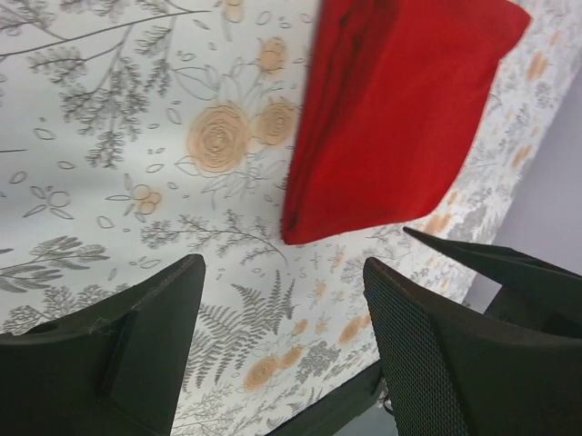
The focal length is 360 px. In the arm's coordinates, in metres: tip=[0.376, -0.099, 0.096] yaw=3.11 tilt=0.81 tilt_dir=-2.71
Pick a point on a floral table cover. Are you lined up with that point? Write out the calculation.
Floral table cover: at (150, 113)
Going straight down, the gripper lands at: (183, 198)
Gap right in the image ≈ -0.010 m
Gap up in the image ≈ 0.050 m
Image right, in the arm's axes = (cos(yaw), sin(yaw)) = (cos(3.11), sin(3.11)) = (-1.000, 0.032)
Image up, in the arm's axes = (-sin(yaw), cos(yaw)) = (-0.032, -1.000)
Move = gap right × image right + gap up × image up = -0.010 × (-1.000, 0.032) + 0.050 × (-0.032, -1.000) = (0.008, -0.050) m
Target = tip + move = (0.376, -0.099) + (0.008, -0.050) = (0.384, -0.149) m
Distance to move = √(0.008² + (-0.050)²) = 0.051 m
Lined up (within 0.02 m)? 0.051 ≥ 0.02, so no
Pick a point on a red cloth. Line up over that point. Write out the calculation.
Red cloth: at (403, 70)
Going straight down, the gripper lands at: (183, 198)
Gap right in the image ≈ 0.160 m
Gap up in the image ≈ 0.054 m
Image right, in the arm's axes = (cos(yaw), sin(yaw)) = (cos(3.11), sin(3.11)) = (-1.000, 0.032)
Image up, in the arm's axes = (-sin(yaw), cos(yaw)) = (-0.032, -1.000)
Move = gap right × image right + gap up × image up = 0.160 × (-1.000, 0.032) + 0.054 × (-0.032, -1.000) = (-0.162, -0.049) m
Target = tip + move = (0.376, -0.099) + (-0.162, -0.049) = (0.214, -0.148) m
Distance to move = √((-0.162)² + (-0.049)²) = 0.169 m
Lined up before moving (within 0.02 m)? 0.169 ≥ 0.02, so no
